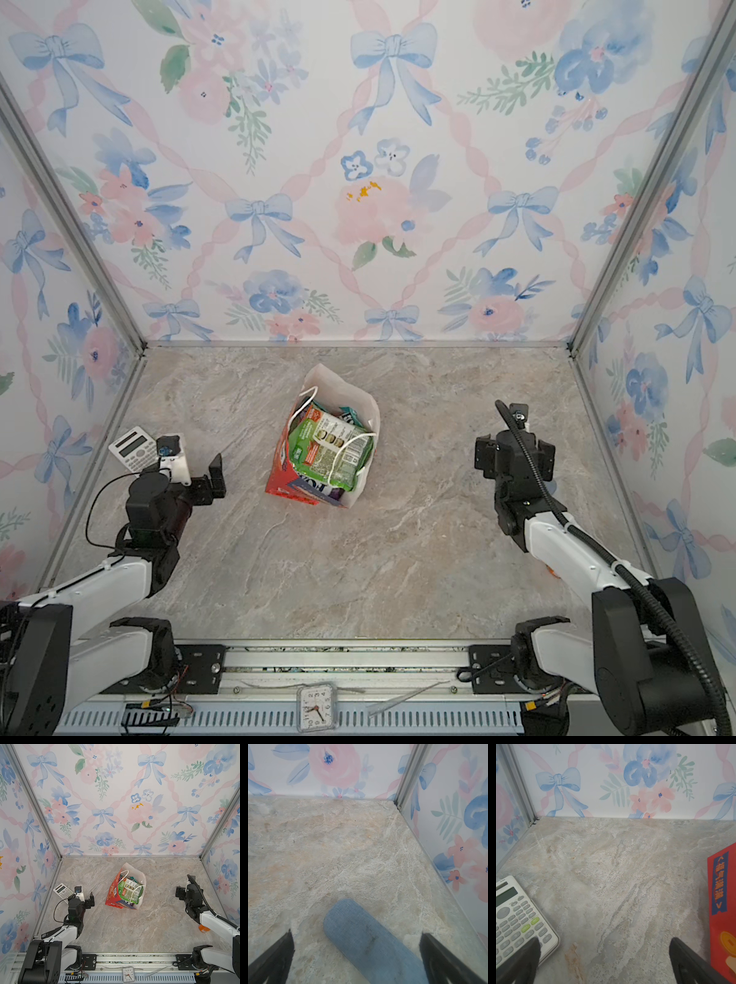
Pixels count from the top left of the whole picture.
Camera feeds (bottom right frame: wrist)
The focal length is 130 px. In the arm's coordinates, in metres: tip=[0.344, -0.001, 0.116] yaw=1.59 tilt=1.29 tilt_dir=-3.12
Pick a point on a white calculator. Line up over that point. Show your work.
White calculator: at (508, 918)
Spot straight below the gripper: (607, 978)
Gap right in the image ~ -0.145 m
Gap up in the image ~ 0.067 m
Image right, in the arm's axes = (cos(yaw), sin(yaw)) = (cos(1.59), sin(1.59)) = (-0.019, 1.000)
Image up, in the arm's axes = (-sin(yaw), cos(yaw)) = (-1.000, -0.019)
Move = gap right * image right + gap up * image up = -0.145 * (-0.019, 1.000) + 0.067 * (-1.000, -0.019) = (-0.064, -0.146) m
New position = tip + move = (0.344, -0.001) + (-0.064, -0.146) = (0.280, -0.147) m
Distance to move = sqrt((-0.064)**2 + (-0.146)**2) = 0.159 m
Lined up to begin with (within 0.02 m)? 0.159 >= 0.02, so no
